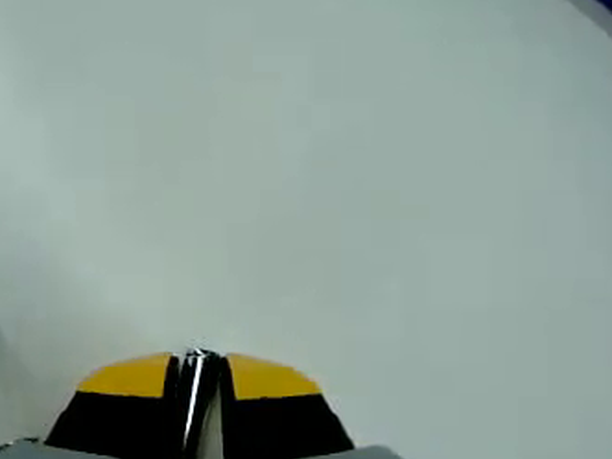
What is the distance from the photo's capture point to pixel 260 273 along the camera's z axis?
0.15 meters

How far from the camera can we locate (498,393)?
0.478ft

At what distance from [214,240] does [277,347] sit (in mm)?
48

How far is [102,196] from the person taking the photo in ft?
0.48

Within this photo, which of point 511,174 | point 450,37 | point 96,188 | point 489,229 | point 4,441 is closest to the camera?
point 4,441

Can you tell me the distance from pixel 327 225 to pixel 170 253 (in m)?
0.07

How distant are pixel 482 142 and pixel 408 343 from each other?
0.455 feet

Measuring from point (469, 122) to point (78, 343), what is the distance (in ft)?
0.79

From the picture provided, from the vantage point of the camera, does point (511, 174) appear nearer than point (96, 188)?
No

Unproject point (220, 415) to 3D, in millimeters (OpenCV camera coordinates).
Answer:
(-25, 63, 118)

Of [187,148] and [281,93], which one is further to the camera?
[281,93]

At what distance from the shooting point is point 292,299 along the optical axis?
0.478 ft

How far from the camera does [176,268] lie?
14.0 centimetres

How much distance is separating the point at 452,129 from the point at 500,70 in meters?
0.12

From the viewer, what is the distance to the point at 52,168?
0.474 feet

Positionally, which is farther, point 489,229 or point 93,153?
point 489,229

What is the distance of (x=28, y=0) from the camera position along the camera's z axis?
205 millimetres

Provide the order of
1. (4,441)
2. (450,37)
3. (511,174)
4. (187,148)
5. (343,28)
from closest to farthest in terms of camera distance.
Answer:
(4,441) → (187,148) → (511,174) → (343,28) → (450,37)

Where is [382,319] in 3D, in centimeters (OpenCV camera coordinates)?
(3.1, 3.6, 15.0)

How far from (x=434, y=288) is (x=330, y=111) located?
106 millimetres

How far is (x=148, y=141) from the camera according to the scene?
0.17m

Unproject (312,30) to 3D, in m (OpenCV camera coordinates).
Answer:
(0.010, -0.134, 0.242)

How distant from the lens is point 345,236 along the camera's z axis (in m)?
0.17
